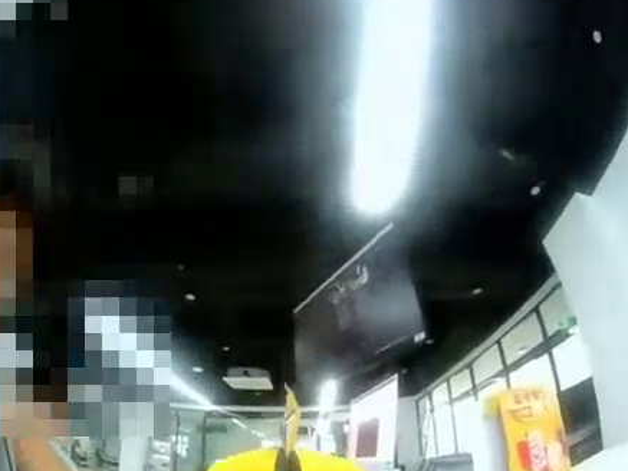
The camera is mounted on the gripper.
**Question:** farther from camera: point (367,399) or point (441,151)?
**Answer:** point (441,151)

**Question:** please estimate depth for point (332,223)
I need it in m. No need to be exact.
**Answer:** 2.4

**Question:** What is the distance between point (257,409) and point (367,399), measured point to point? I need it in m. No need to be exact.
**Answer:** 4.3

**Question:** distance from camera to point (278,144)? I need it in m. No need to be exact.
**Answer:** 2.0

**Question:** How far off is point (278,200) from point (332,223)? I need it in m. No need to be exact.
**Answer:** 0.5

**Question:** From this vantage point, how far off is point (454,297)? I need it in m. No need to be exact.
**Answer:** 3.2

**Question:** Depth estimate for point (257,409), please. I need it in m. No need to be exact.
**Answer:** 4.2

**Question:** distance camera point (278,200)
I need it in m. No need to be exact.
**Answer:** 2.3

